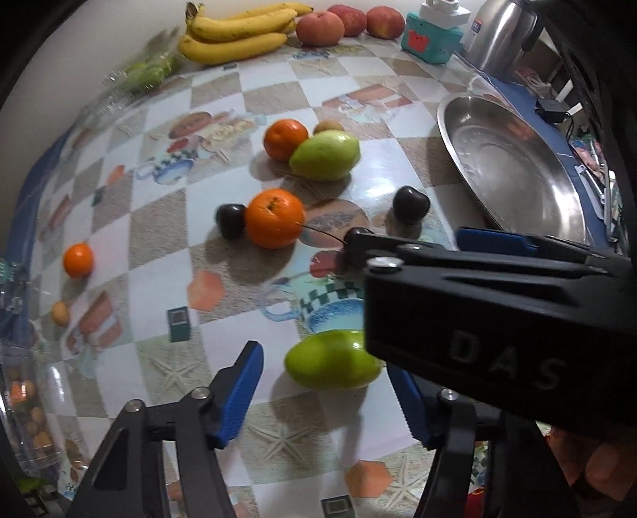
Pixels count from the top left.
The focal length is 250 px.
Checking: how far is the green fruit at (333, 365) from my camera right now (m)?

That's 0.129 m.

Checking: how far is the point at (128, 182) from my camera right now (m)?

That's 0.182 m.

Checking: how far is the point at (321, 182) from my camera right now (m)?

That's 0.189 m.

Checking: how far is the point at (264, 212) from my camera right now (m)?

That's 0.144 m.

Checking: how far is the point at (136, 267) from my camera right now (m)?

That's 0.164 m.

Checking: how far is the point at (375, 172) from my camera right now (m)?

That's 0.194 m.

